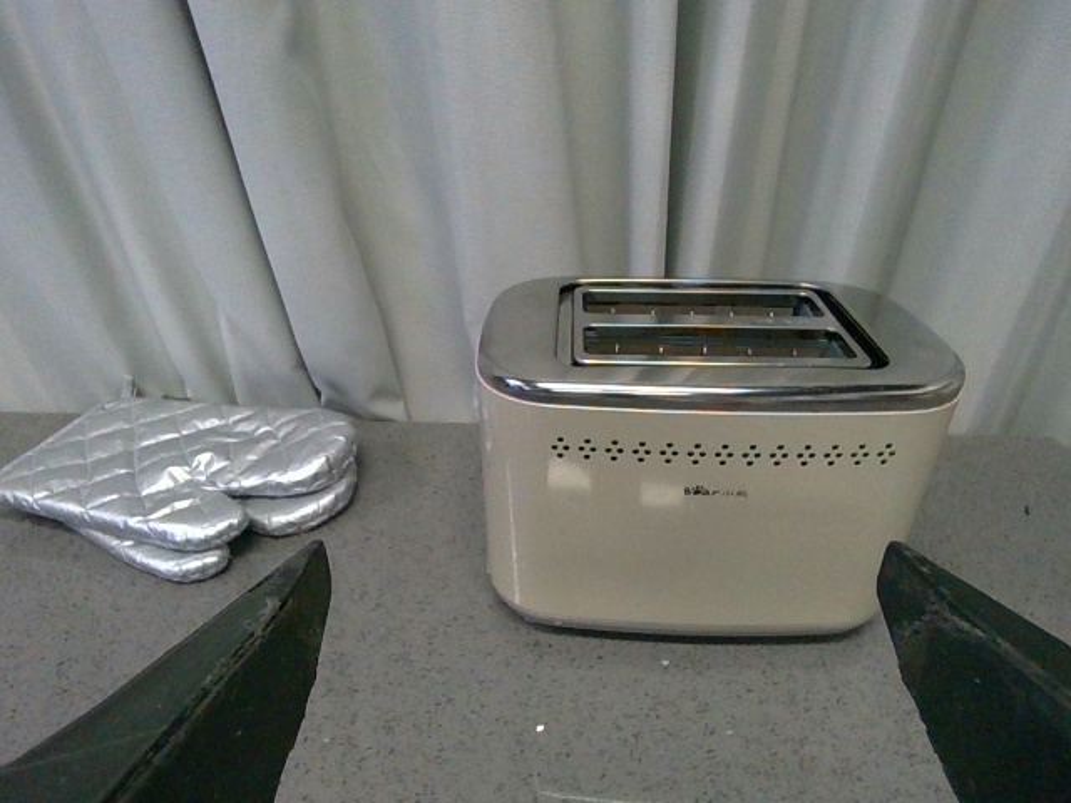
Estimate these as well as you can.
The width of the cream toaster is 0.230 m.
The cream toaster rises 0.182 m from the counter.
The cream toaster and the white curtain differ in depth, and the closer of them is the cream toaster.
